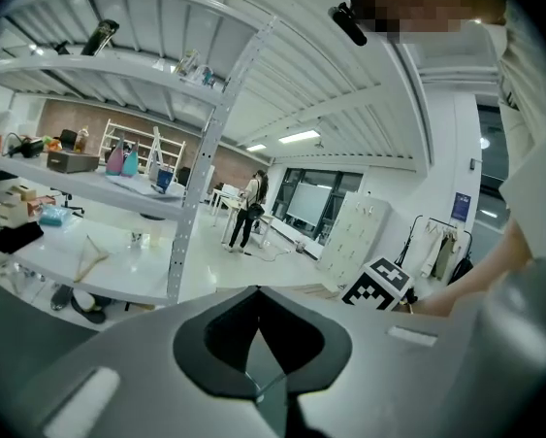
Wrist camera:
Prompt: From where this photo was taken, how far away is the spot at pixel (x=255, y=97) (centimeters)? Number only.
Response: 227.8

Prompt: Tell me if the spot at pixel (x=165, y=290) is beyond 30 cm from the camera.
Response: Yes

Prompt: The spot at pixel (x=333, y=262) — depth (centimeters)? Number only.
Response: 293.5

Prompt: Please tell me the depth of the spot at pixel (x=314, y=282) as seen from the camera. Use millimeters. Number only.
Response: 2569

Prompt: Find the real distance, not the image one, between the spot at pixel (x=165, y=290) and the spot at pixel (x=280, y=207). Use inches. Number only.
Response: 192.1

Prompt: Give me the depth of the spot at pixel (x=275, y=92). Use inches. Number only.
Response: 79.8

